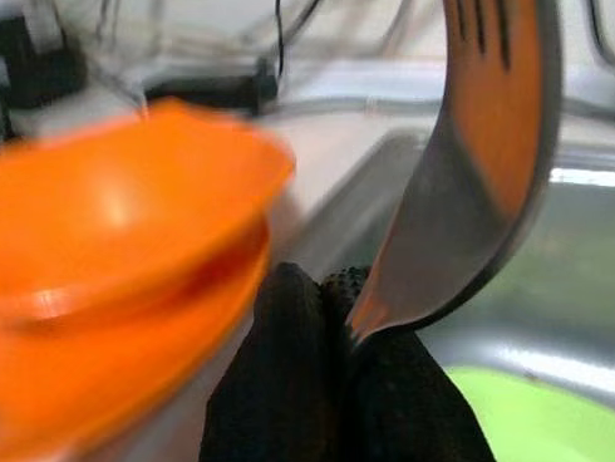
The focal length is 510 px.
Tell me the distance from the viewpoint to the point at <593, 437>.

Close to 32.4 centimeters.

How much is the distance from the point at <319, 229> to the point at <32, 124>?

About 37.6 centimeters.

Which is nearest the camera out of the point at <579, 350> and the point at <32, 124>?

The point at <579, 350>, I think.

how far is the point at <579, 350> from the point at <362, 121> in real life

The distance is about 24.9 centimeters.

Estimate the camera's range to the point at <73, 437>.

16.4 centimeters, roughly.

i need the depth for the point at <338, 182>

Close to 34.9 centimeters.

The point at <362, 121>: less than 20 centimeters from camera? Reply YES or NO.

NO

